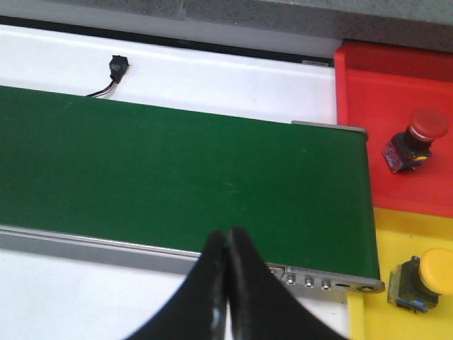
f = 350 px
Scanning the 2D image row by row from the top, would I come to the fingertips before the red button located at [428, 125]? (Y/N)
N

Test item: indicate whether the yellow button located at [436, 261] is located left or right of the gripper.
right

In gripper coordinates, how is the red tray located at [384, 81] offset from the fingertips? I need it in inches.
right: 8.7, up: 0.2 and forward: 15.3

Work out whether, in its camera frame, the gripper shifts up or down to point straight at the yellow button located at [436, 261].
down

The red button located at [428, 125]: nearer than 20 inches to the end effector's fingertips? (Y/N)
Y

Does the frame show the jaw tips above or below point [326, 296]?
above

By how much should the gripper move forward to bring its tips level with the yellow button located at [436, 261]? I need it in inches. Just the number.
5.3

